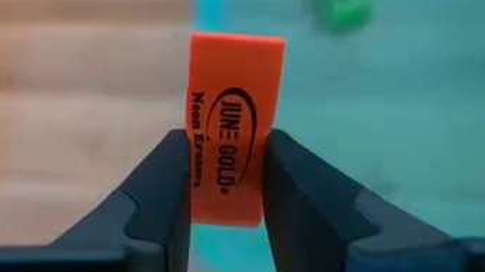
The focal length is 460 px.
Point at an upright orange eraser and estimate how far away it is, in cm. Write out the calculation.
Location: (233, 128)
Edges: (186, 127), (270, 132)
Apparent size = √((270 - 186)² + (132 - 127)²) = 84 px
True size ≈ 1.8 cm
Depth = focal length · true size / apparent size = 460 · 1.8 / 84 = 9.9 cm
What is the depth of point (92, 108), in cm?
26.5
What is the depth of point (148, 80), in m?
0.26
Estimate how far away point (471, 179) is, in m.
0.23
